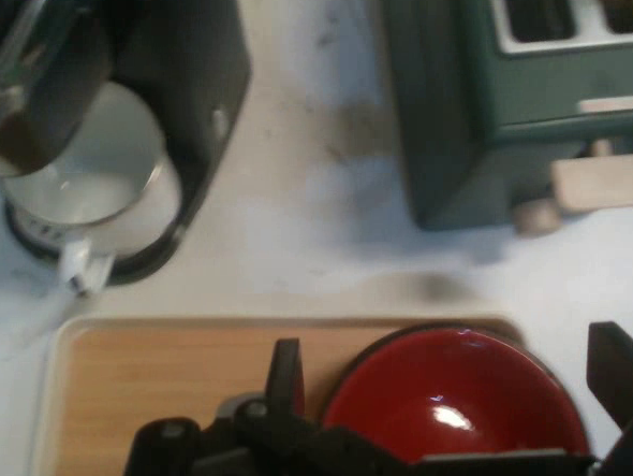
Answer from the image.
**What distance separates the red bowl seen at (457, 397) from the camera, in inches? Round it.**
16 inches

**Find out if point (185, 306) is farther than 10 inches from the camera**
Yes

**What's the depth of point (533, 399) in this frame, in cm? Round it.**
38 centimetres

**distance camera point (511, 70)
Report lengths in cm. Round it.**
31 centimetres

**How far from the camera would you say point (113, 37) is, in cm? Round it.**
29 centimetres

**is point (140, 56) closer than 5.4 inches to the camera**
No

